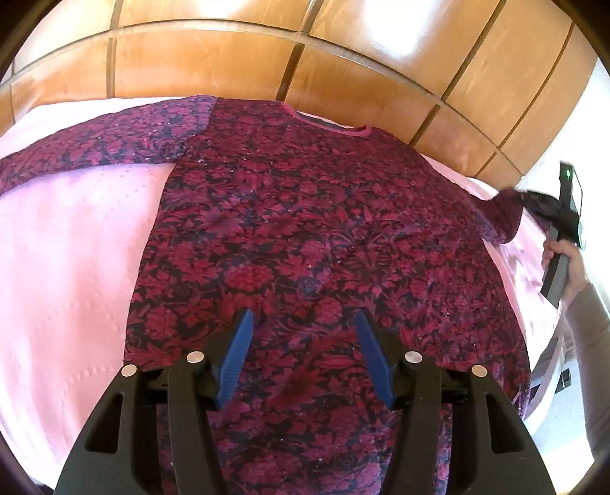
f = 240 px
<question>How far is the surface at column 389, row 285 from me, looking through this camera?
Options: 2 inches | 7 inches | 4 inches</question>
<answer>7 inches</answer>
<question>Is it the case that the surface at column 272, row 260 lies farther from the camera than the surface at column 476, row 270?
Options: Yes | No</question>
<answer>No</answer>
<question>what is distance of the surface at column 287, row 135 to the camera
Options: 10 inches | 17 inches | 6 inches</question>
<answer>10 inches</answer>
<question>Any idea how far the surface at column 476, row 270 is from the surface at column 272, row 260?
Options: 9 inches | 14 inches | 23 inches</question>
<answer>9 inches</answer>
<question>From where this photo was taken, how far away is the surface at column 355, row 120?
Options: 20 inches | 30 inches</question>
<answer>20 inches</answer>
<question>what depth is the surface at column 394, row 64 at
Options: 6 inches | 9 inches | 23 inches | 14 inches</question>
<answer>14 inches</answer>
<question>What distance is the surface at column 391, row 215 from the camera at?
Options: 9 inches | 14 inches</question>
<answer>9 inches</answer>
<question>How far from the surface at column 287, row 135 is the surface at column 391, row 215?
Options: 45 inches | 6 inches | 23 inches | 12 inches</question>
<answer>6 inches</answer>
